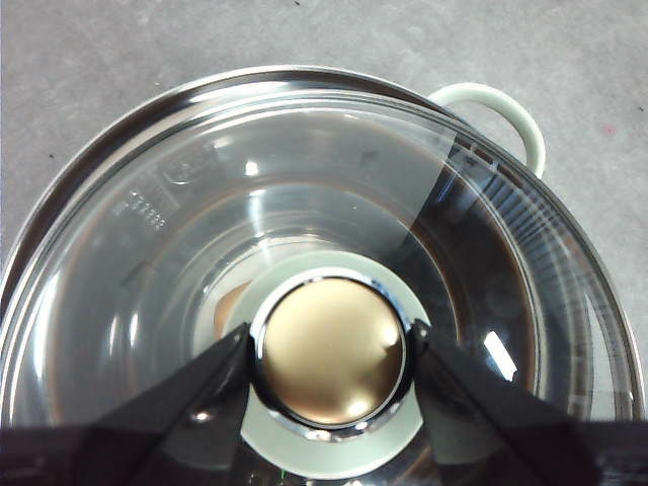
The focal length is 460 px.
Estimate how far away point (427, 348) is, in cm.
11.0
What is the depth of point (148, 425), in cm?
7.8
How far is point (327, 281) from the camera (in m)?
0.120
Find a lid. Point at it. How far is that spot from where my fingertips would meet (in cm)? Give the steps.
Where the fingertips would meet: pixel (335, 354), depth ≈ 12.3 cm
Lid: pixel (244, 171), depth ≈ 18.7 cm
Ahead = object depth − fingertip depth = 18.7 − 12.3 = 6.4 cm
Right of the fingertips ≈ -3.6 cm
Down from the fingertips ≈ -5.9 cm
Straight-line distance = √(ahead² + right² + down²) = √(6.4² + (-3.6)² + (-5.9)²) = 9.4 cm
